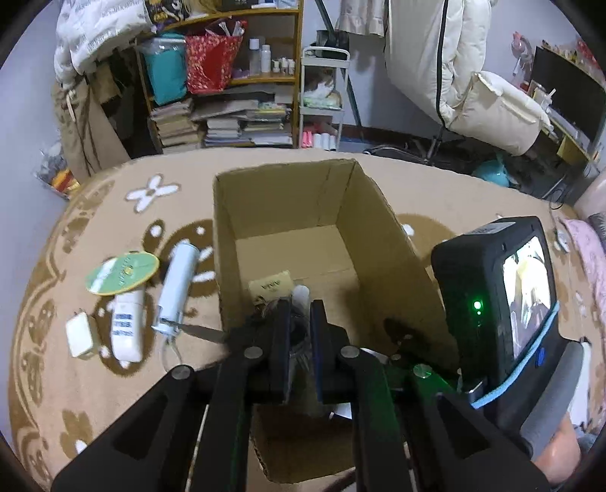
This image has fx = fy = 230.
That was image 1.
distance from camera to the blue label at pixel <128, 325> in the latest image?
20.4 centimeters
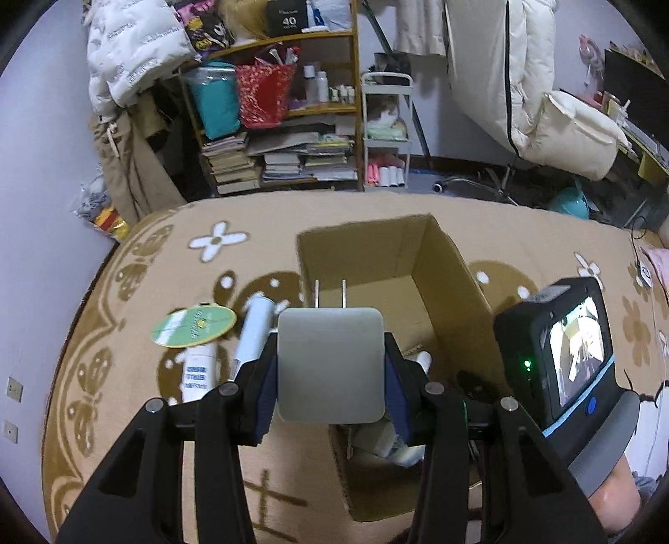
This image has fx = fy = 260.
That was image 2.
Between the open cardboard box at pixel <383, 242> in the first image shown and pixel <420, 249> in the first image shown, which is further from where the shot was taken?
Pixel <420, 249> in the first image shown
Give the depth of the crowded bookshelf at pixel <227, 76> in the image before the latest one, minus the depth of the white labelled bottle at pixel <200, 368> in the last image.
44.6 centimeters
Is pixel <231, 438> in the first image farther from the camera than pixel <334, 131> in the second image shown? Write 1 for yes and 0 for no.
0
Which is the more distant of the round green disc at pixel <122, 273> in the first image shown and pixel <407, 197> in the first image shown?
Pixel <407, 197> in the first image shown
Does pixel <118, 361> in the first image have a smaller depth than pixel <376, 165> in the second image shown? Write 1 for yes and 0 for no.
1
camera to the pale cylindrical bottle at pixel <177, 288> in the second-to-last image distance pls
23.3 centimeters
